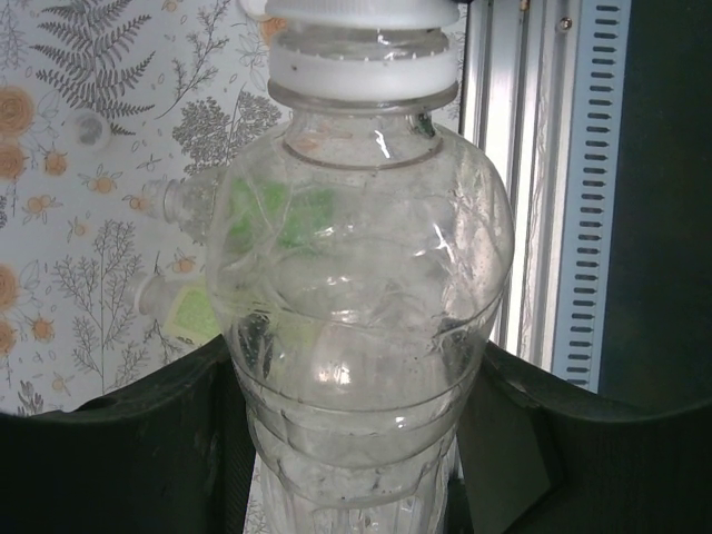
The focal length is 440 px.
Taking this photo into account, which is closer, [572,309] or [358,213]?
[358,213]

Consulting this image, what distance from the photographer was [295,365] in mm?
79

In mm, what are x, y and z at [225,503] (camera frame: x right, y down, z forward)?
(-30, 56, 102)

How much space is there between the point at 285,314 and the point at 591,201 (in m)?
0.356

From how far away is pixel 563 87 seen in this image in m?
0.355

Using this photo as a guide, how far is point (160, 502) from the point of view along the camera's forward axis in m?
0.073

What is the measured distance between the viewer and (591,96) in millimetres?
355

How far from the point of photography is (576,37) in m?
0.353

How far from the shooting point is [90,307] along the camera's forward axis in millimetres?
363

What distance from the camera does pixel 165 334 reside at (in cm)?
36.4

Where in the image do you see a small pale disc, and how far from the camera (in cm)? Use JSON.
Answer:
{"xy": [89, 131], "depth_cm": 35.8}

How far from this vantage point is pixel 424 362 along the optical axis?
7.8 centimetres

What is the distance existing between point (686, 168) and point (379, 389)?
403mm

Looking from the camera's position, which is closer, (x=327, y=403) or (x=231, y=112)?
(x=327, y=403)

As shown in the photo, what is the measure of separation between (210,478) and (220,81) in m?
0.338

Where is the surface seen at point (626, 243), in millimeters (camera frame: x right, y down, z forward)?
(229, -21, 359)

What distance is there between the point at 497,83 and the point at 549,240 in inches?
5.34

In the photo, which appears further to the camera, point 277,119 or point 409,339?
point 277,119
